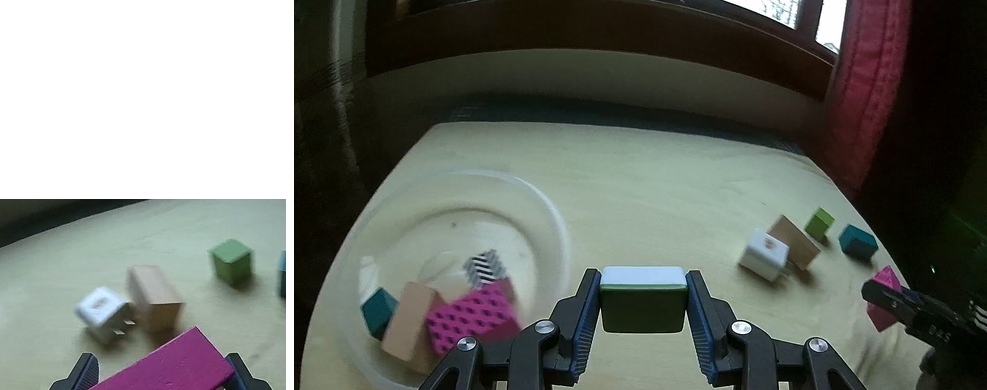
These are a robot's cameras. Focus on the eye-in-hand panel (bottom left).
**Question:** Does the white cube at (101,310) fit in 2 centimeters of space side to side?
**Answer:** Nope

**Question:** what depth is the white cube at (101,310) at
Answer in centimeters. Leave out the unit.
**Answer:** 18.8

